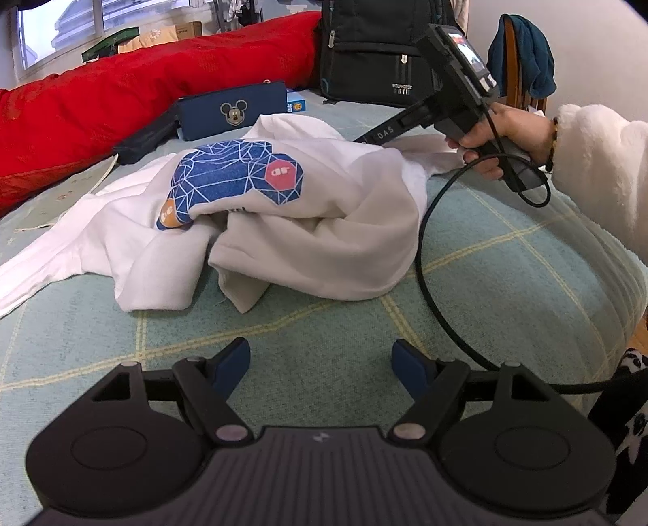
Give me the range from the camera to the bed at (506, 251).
22.4 cm.
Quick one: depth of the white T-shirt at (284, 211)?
17.0 cm.
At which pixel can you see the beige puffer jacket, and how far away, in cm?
Can't see any beige puffer jacket.
